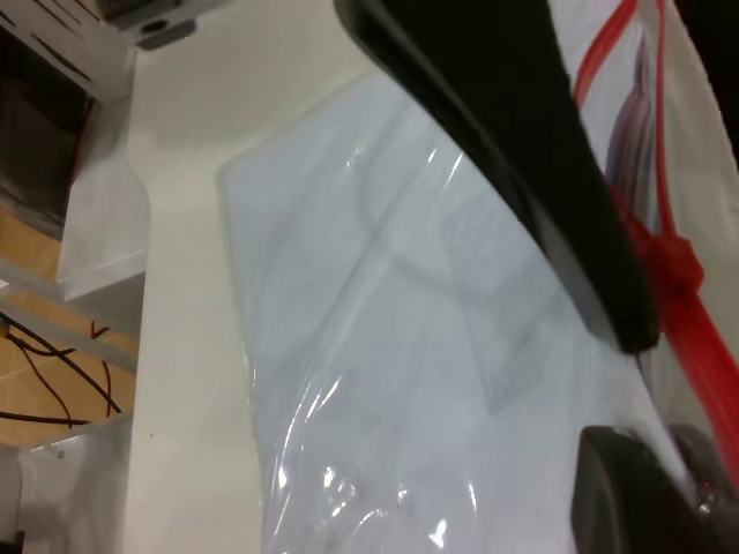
Estimate the depth separation of the point at x=34, y=130 relative to the point at x=236, y=465. Answer in a sentence. -> The distance from the camera to the point at x=34, y=130 minus the distance to the point at x=236, y=465 comes out to 92.7 centimetres.
am i right that the point at x=398, y=172 is further from camera than the point at x=102, y=253
Yes or no? -> no
Depth of the point at x=290, y=479 from the viewer? Answer in a sentence. -> Looking through the camera, the point at x=290, y=479 is about 29.1 centimetres away.
Of the point at x=393, y=289 and the point at x=110, y=443, which has the smaller depth? Answer in a sentence. -> Depth-wise, of the point at x=393, y=289 and the point at x=110, y=443, the nearer is the point at x=393, y=289.
